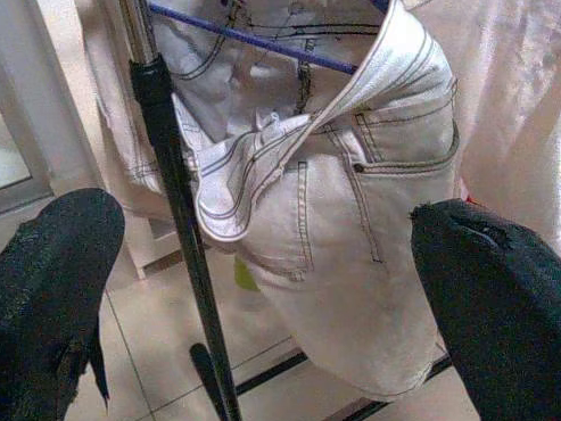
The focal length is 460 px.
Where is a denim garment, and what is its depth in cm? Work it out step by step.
Position in the image: (313, 159)
Edges: (193, 179), (452, 119)
Size in the image = sqrt((452 - 193)^2 + (179 - 119)^2) = 266 px
Physical size: about 21.7 cm
Distance from the camera = focal length * physical size / size in the image = 460 * 21.7 / 266 = 37.5 cm
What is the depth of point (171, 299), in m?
1.02
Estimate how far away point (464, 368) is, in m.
0.08
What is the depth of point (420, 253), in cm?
9.8
